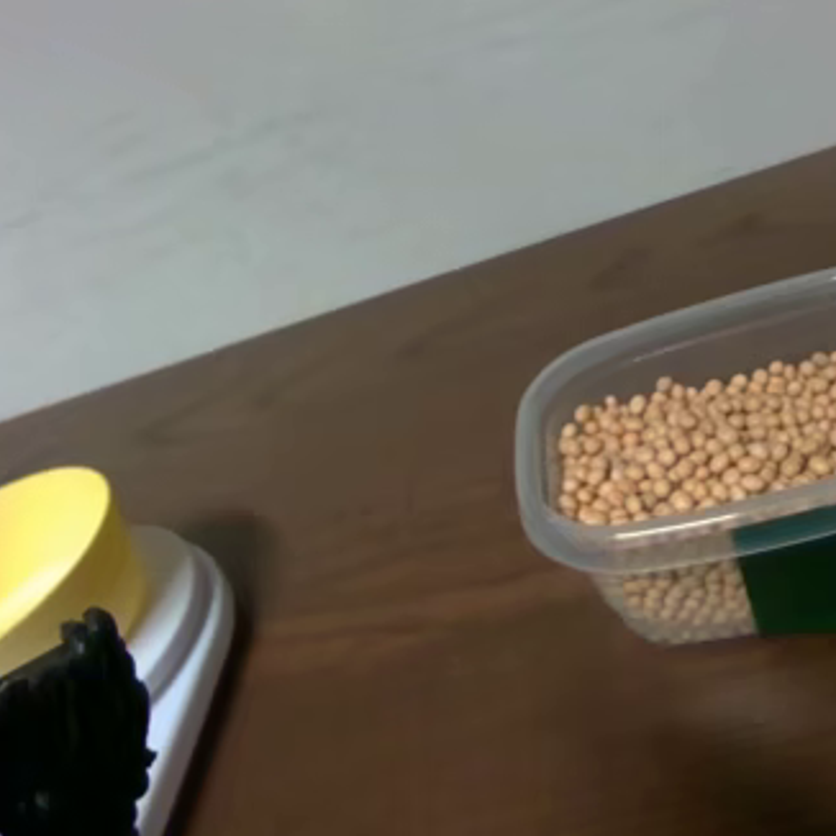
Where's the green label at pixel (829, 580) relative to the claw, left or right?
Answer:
right
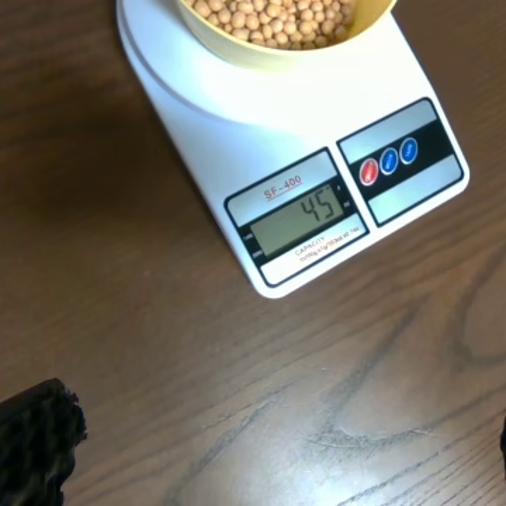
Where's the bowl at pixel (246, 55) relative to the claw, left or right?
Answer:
left
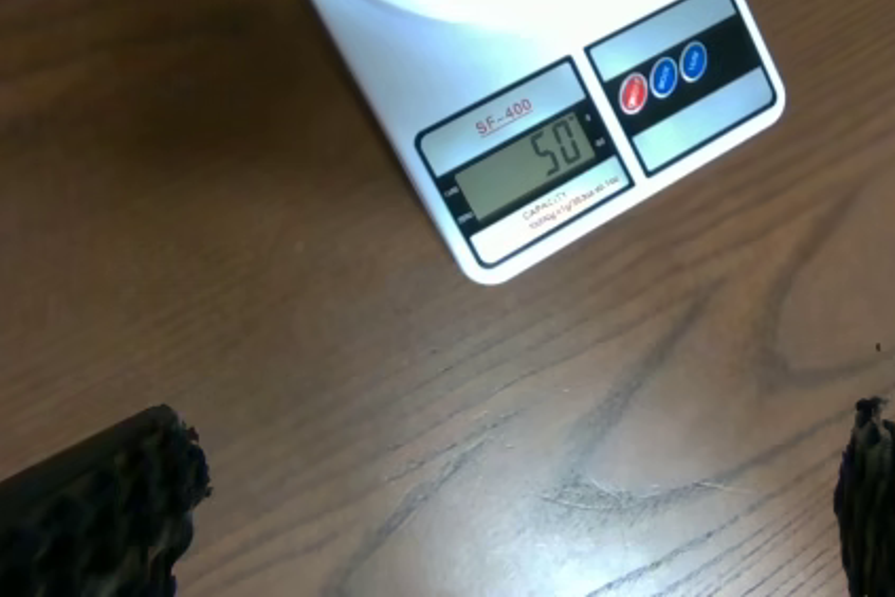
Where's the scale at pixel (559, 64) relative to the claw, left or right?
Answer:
right
